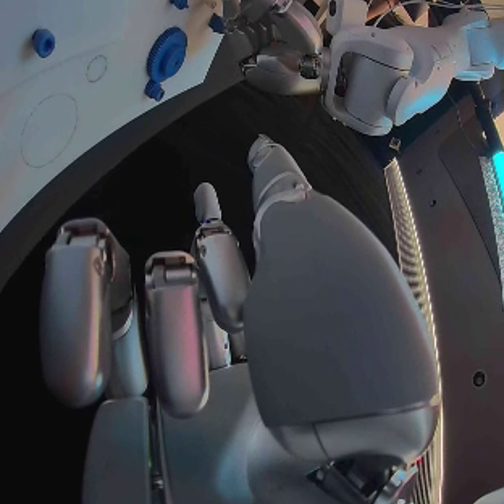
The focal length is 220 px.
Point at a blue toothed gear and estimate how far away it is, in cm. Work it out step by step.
Position in the image: (167, 55)
Edge pixels: (153, 82), (180, 29)
Size in the image = √((180 - 153)² + (82 - 29)²) = 59 px
Real size ≈ 6.1 cm
Depth = focal length × real size / size in the image = 220 × 6.1 / 59 = 22.7 cm
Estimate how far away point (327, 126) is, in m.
1.969
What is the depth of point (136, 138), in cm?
30.5
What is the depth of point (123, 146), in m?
0.282
